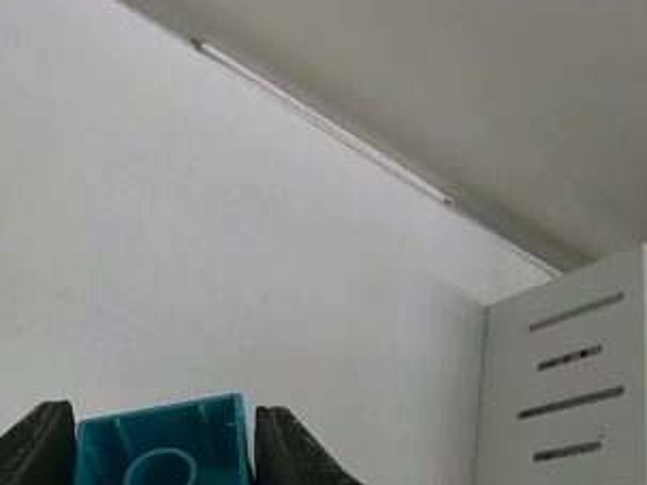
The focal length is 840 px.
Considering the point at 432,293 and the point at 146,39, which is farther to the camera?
the point at 432,293

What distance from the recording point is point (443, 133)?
0.635 meters

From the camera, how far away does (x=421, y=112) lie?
62.2 cm

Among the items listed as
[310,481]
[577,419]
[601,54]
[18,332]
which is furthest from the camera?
[601,54]

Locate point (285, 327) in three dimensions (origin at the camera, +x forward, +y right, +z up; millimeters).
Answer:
(517, -24, -53)

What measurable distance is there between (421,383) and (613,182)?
0.694 feet

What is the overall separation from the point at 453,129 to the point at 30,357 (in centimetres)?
35.4

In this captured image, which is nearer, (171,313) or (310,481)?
(310,481)

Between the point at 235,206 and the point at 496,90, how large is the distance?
0.641ft

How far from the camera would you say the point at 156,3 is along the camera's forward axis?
56.7 centimetres

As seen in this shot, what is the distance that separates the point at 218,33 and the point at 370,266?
19.0 cm

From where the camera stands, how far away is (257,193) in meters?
0.544

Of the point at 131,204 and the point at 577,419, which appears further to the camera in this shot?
the point at 577,419

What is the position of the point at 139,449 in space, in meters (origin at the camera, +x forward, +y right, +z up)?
(0.148, -0.034, -0.038)

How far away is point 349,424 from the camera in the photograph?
0.520 m

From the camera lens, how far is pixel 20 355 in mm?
409

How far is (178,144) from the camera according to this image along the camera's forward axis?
1.706ft

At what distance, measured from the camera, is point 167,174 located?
50.7cm

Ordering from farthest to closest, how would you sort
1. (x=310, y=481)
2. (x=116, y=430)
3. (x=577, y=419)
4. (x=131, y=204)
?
(x=577, y=419), (x=131, y=204), (x=116, y=430), (x=310, y=481)

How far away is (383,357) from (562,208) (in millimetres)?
212

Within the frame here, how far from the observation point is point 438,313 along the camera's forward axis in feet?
1.976

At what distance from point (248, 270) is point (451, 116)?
19.8 centimetres

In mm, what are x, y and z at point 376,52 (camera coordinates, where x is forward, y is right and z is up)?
(582, 33, 125)
